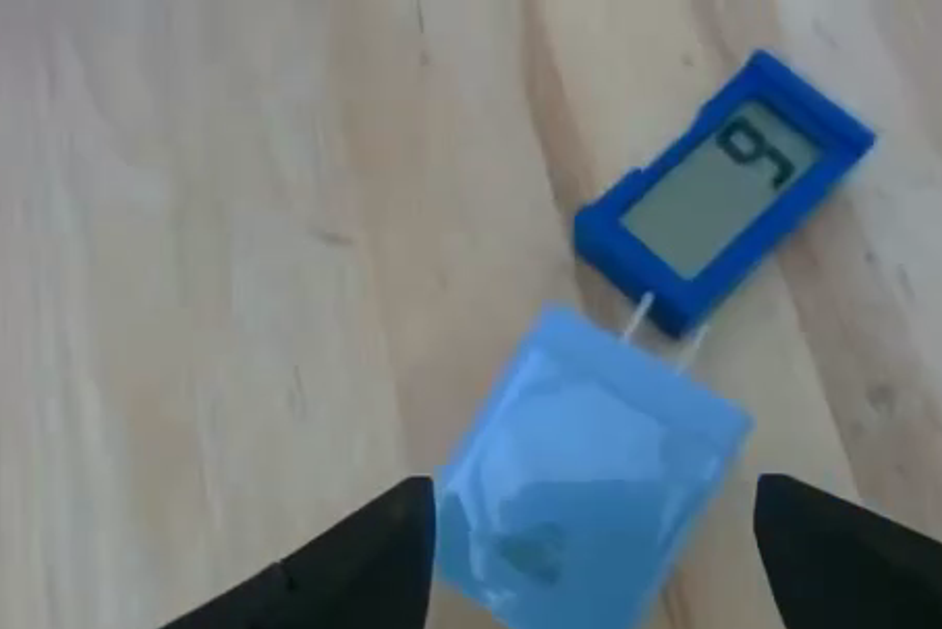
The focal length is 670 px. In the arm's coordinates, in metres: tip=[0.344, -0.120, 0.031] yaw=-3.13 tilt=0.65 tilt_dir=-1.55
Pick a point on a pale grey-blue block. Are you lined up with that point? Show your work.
Pale grey-blue block: at (575, 488)
Going straight down, the gripper lands at: (588, 504)
Offset right in the image ≈ -0.002 m
Offset up in the image ≈ 0.003 m
Image right, in the arm's axes = (cos(yaw), sin(yaw)) = (cos(-3.13), sin(-3.13)) = (-1.000, -0.012)
Image up, in the arm's axes = (-sin(yaw), cos(yaw)) = (0.012, -1.000)
Move = offset right × image right + offset up × image up = -0.002 × (-1.000, -0.012) + 0.003 × (0.012, -1.000) = (0.002, -0.003) m
Goal = tip + move = (0.344, -0.120) + (0.002, -0.003) = (0.346, -0.123) m
Distance to move = √(0.002² + (-0.003)²) = 0.004 m
Lined up (within 0.02 m)? 0.004 < 0.02, so yes
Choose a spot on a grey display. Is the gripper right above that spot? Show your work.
Grey display: at (723, 187)
Going straight down, the gripper lands at: (588, 504)
Offset right in the image ≈ 0.033 m
Offset up in the image ≈ 0.072 m
Image right, in the arm's axes = (cos(yaw), sin(yaw)) = (cos(-3.13), sin(-3.13)) = (-1.000, -0.012)
Image up, in the arm's axes = (-sin(yaw), cos(yaw)) = (0.012, -1.000)
Move = offset right × image right + offset up × image up = 0.033 × (-1.000, -0.012) + 0.072 × (0.012, -1.000) = (-0.032, -0.072) m
Goal = tip + move = (0.344, -0.120) + (-0.032, -0.072) = (0.312, -0.192) m
Distance to move = √((-0.032)² + (-0.072)²) = 0.079 m
Lined up (within 0.02 m)? 0.079 ≥ 0.02, so no
